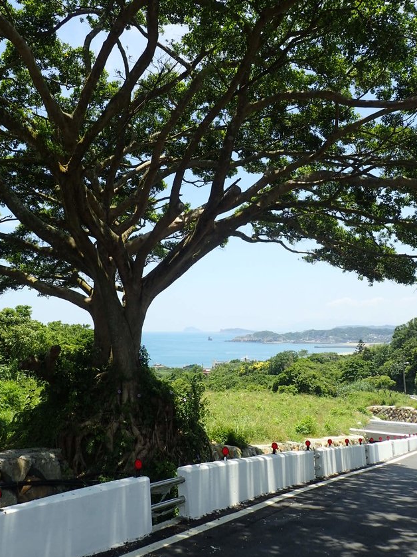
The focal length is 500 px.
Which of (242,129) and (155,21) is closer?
(155,21)

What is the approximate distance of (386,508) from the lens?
7.89 metres

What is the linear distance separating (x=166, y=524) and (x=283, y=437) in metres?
9.26

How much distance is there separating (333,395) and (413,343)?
38886mm

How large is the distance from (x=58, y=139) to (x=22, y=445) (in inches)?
216

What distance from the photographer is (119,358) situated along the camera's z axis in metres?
9.10

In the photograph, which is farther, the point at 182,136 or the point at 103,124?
the point at 182,136

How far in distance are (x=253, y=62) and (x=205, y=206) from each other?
9.20 ft

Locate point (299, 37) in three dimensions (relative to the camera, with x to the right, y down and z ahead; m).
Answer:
(1.59, -4.23, 8.67)

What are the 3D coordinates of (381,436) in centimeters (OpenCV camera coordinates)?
(825, 751, 2457)

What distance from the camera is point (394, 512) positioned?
757 cm

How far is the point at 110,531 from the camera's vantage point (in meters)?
5.33

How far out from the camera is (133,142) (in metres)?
10.9

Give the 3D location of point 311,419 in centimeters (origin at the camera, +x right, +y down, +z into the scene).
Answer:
(390, 533, 1935)

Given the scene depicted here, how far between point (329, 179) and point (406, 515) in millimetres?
6192

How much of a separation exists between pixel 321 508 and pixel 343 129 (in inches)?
250

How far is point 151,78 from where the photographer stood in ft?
37.1

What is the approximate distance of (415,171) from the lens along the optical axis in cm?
1109

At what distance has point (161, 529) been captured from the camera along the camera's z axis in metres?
6.08

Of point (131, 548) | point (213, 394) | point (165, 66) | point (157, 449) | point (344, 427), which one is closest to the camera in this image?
point (131, 548)

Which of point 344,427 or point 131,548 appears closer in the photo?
point 131,548

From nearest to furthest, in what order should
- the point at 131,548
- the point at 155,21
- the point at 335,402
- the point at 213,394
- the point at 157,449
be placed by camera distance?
the point at 131,548, the point at 155,21, the point at 157,449, the point at 213,394, the point at 335,402

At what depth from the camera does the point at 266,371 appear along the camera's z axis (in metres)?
70.2
